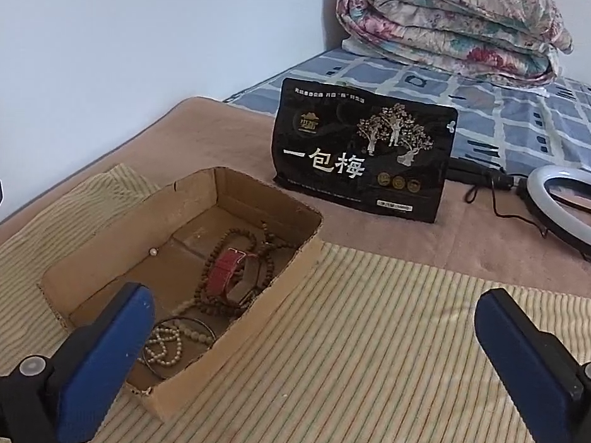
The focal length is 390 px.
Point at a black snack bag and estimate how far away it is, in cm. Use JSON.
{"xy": [358, 148], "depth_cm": 50.2}
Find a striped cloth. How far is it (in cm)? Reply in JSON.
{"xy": [362, 425], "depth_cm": 26.4}
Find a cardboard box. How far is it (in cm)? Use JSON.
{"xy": [187, 217], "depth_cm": 45.4}
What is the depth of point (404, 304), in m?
0.376
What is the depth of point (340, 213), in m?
0.508
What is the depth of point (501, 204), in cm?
53.5
